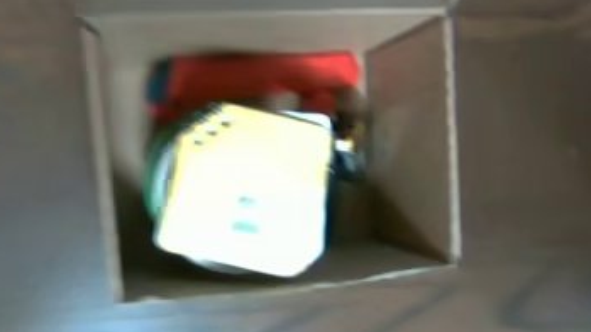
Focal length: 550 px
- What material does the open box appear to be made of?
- The open box appears to be made of cardboard.
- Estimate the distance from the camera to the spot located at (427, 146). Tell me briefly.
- 33.3 centimetres from the camera.
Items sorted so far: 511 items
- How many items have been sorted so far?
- 511 items
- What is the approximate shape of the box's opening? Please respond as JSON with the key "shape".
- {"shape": "rectangle"}
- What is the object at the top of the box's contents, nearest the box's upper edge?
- A blurry red object
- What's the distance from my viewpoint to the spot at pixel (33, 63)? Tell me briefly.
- Approximately 34.3 centimetres.
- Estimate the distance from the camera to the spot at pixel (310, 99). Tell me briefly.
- Roughly 39.9 centimetres from the viewpoint.
